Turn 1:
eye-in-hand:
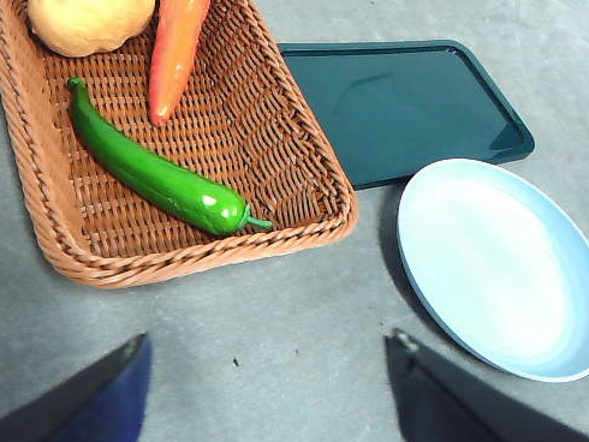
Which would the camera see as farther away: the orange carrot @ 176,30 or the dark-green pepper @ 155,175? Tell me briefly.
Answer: My answer is the orange carrot.
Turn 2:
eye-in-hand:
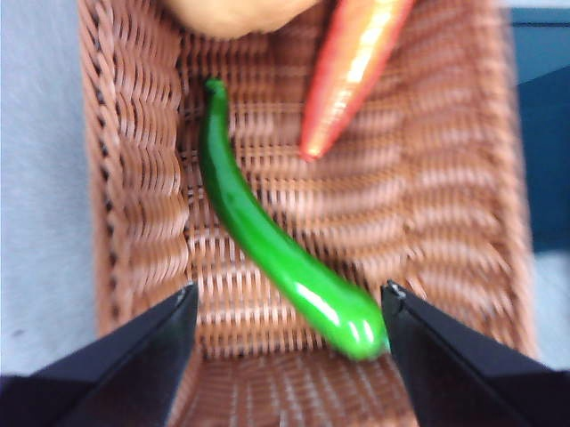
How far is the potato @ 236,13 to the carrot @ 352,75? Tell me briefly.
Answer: approx 6.4 centimeters
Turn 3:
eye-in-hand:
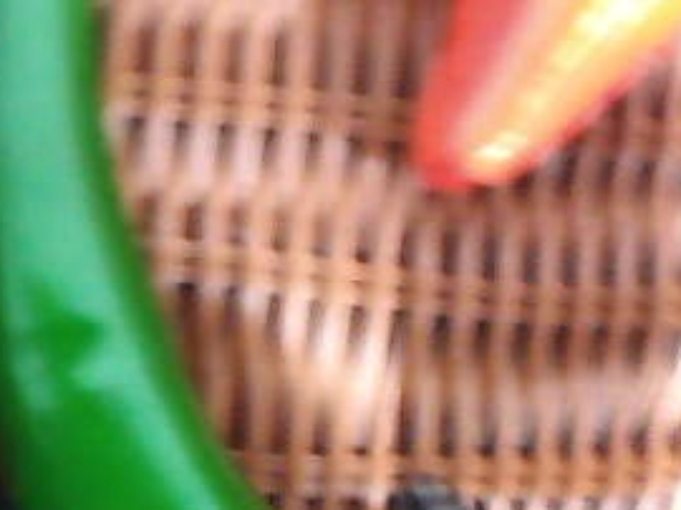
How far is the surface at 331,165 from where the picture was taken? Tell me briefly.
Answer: Looks like 13.4 centimeters.
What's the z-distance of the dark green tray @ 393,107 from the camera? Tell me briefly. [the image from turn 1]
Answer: The depth is 51.5 centimeters.
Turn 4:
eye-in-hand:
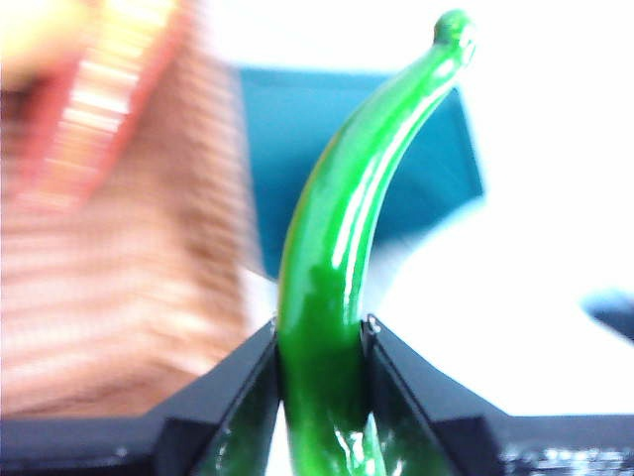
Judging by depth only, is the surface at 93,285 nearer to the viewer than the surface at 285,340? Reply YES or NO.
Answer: NO
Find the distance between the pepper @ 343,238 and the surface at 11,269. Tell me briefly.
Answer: Approximately 21.8 centimeters.
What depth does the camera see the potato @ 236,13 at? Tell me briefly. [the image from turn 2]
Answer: Roughly 18.6 centimeters.
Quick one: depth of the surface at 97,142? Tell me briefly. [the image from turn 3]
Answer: About 11.1 centimeters.
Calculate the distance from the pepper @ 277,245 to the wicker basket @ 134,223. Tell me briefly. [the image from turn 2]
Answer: My estimate is 6.6 centimeters.
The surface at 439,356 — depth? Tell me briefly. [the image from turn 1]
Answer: I'd say 11.4 centimeters.
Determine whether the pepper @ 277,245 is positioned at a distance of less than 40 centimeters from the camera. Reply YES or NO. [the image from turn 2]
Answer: YES
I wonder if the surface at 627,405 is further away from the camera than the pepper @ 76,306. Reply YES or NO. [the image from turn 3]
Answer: YES
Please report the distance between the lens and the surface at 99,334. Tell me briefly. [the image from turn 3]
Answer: Looks like 10.3 centimeters.
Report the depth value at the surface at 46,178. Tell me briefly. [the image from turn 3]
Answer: 10.6 centimeters.
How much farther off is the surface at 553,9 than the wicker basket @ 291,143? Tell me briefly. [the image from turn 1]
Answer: Around 37.5 centimeters, I think.
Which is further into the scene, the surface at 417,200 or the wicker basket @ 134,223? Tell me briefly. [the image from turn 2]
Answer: That's the surface at 417,200.
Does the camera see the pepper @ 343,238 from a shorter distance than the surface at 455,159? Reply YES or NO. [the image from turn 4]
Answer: YES
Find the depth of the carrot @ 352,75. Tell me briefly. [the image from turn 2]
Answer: Maybe 20.8 centimeters.
